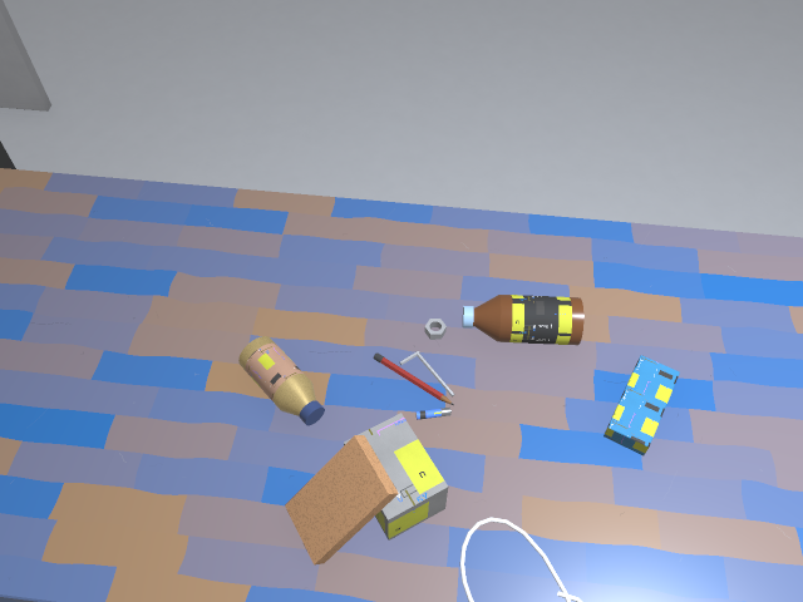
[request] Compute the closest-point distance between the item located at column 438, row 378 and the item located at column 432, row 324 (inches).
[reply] 1 inch.
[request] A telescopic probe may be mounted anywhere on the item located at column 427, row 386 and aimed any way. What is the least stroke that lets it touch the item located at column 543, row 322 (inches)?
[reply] 4 inches.
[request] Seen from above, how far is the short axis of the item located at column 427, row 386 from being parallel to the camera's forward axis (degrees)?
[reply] 36°.
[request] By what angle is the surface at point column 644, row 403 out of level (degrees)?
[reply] 0°.
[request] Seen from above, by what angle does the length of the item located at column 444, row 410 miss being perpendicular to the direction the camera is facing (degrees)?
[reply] 8°.
